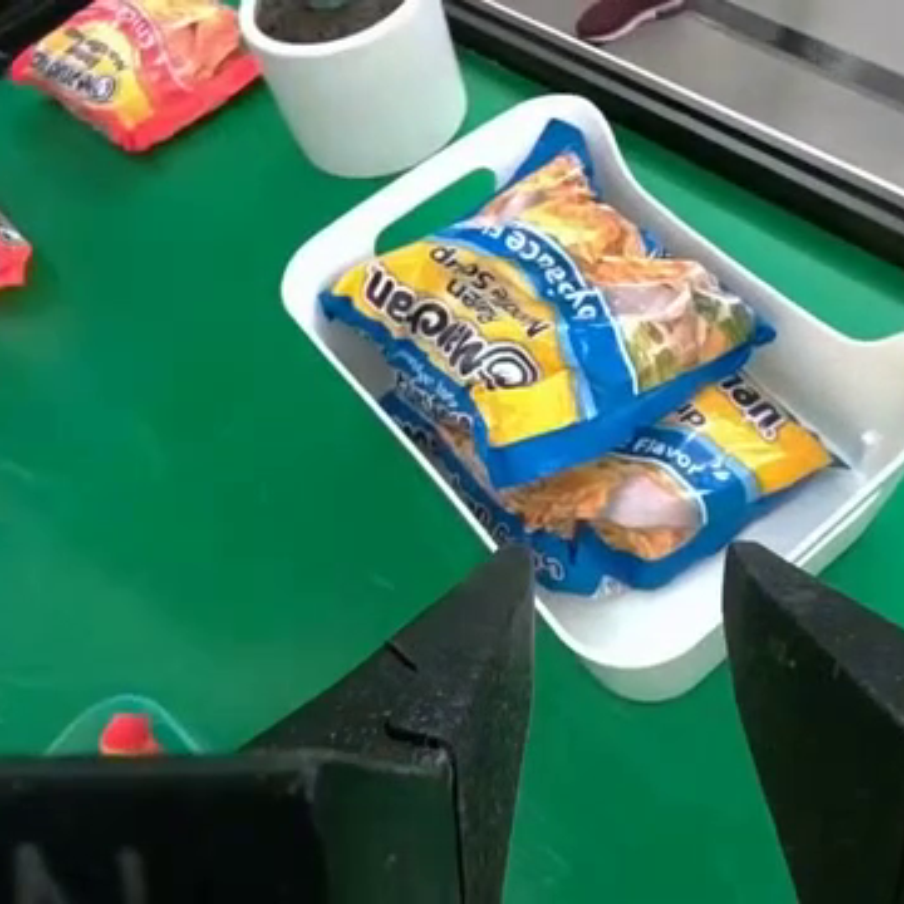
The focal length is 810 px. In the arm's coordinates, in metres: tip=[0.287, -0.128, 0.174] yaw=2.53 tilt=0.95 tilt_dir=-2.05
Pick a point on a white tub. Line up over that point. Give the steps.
White tub: pixel (877, 415)
Going straight down, the gripper lands at: (703, 801)
Offset right in the picture ~ 0.068 m
Offset up in the picture ~ 0.107 m
Picture right, in the arm's axes = (cos(yaw), sin(yaw)) = (cos(2.53), sin(2.53)) = (-0.819, 0.574)
Picture up, in the arm's axes = (-sin(yaw), cos(yaw)) = (-0.574, -0.819)
Move = offset right * picture right + offset up * picture up = 0.068 * (-0.819, 0.574) + 0.107 * (-0.574, -0.819) = (-0.117, -0.049) m
Goal = tip + move = (0.287, -0.128) + (-0.117, -0.049) = (0.170, -0.177) m
Length of the move = sqrt((-0.117)**2 + (-0.049)**2) = 0.127 m
Lined up before the move (within 0.02 m)? 0.127 >= 0.02, so no
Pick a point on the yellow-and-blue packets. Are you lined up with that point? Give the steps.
Yellow-and-blue packets: pixel (553, 340)
Going straight down, the gripper lands at: (703, 801)
Offset right in the picture ~ -0.033 m
Offset up in the picture ~ 0.124 m
Picture right, in the arm's axes = (cos(yaw), sin(yaw)) = (cos(2.53), sin(2.53)) = (-0.819, 0.574)
Picture up, in the arm's axes = (-sin(yaw), cos(yaw)) = (-0.574, -0.819)
Move = offset right * picture right + offset up * picture up = -0.033 * (-0.819, 0.574) + 0.124 * (-0.574, -0.819) = (-0.044, -0.120) m
Goal = tip + move = (0.287, -0.128) + (-0.044, -0.120) = (0.243, -0.248) m
Length of the move = sqrt((-0.044)**2 + (-0.120)**2) = 0.128 m
Lined up (within 0.02 m)? 0.128 >= 0.02, so no
